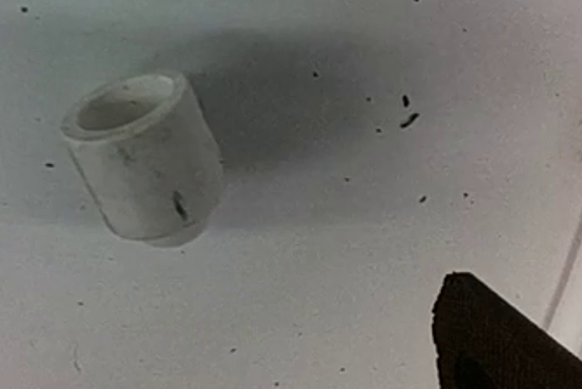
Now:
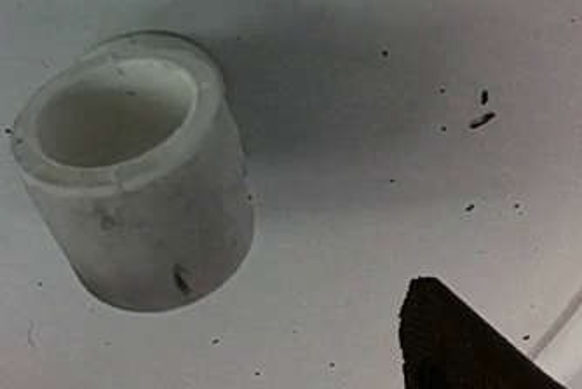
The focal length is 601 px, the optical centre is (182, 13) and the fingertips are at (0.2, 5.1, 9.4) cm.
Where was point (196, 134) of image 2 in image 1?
[175, 99]
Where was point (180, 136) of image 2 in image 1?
[165, 103]
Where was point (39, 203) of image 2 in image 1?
[82, 159]
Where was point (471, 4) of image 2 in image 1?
[373, 28]
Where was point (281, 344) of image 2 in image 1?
[291, 349]
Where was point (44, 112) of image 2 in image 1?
[79, 113]
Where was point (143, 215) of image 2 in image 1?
[149, 152]
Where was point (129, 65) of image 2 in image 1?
[131, 82]
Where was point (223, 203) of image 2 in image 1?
[200, 150]
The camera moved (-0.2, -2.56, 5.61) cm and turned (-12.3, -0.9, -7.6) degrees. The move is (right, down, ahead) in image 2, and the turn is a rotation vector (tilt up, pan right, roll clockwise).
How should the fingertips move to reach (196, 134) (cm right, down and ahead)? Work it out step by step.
In image 1: (175, 99)
Lens distortion: small
Corrected for the turn = (175, 99) rotated by (12.3, 0.9, 7.6) degrees = (182, -31)
Parallax in y = -31 − 134 = -165 px
Pixels from centre = -31 − 13 = -44 px
Depth = (focal length × move down − pixels from centre × move ahead) / parallax = (601 × (-2.56) − (-44) × 5.61) / (-165) = (-1538.56 − (-246.84)) / (-165) = -1291.72 / (-165) = 7.8 cm
Right of the camera = (x − centre x) × depth / focal length = (196 − 182) × 7.8 / 601 = 0.2 cm
Down from the camera = (y − centre y) × depth / focal length = (134 − 13) × 7.8 / 601 = 1.6 cm
From the fingertips = (right, down, depth) − fingertips = (0.2, 1.6, 7.8) − (0.2, 5.1, 9.4) = (0.0, -3.5, -1.6) cm
If I closed now, would that point be between the fingertips? no
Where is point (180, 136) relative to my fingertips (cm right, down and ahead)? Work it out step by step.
In image 1: (165, 103)
Lens distortion: small
Corrected for the turn = (165, 103) rotated by (12.3, 0.9, 7.6) degrees = (171, -29)
Parallax in y = -29 − 136 = -165 px
Pixels from centre = -29 − 13 = -42 px
Depth = (focal length × move down − pixels from centre × move ahead) / parallax = (601 × (-2.56) − (-42) × 5.61) / (-165) = (-1538.56 − (-235.62)) / (-165) = -1302.94 / (-165) = 7.9 cm
Right of the camera = (x − centre x) × depth / focal length = (180 − 182) × 7.9 / 601 = 0.0 cm
Down from the camera = (y − centre y) × depth / focal length = (136 − 13) × 7.9 / 601 = 1.6 cm
From the fingertips = (right, down, depth) − fingertips = (0.0, 1.6, 7.9) − (0.2, 5.1, 9.4) = (-0.2, -3.5, -1.5) cm
If I closed now, would that point be between the fingertips? no
